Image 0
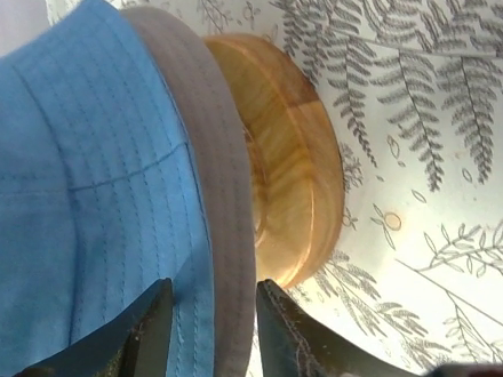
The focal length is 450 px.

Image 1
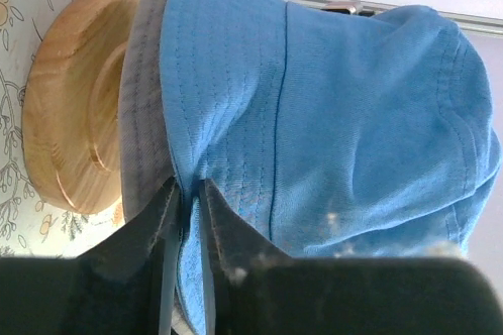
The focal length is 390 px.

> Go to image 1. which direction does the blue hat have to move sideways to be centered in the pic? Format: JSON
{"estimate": "left"}
